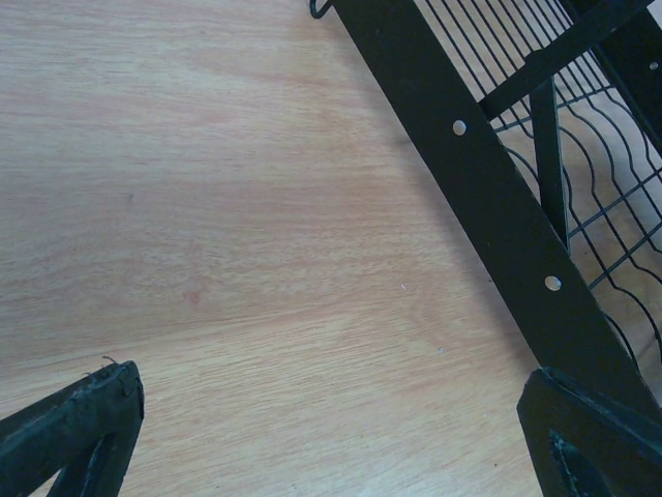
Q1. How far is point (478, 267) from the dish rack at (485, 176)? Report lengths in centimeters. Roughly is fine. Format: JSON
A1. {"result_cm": 7}

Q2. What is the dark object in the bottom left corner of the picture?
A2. A gripper finger

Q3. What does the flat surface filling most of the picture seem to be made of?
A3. It seems to be made of light-coloured wood or a wood-look laminate.

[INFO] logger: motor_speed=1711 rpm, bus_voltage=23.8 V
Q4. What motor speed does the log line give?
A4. 1711 rpm

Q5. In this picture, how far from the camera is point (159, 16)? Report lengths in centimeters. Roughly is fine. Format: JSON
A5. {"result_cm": 23}

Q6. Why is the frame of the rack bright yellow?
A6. The frame of the rack isn't yellow; it is black.

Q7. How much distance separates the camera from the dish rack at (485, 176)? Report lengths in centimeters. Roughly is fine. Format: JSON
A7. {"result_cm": 23}

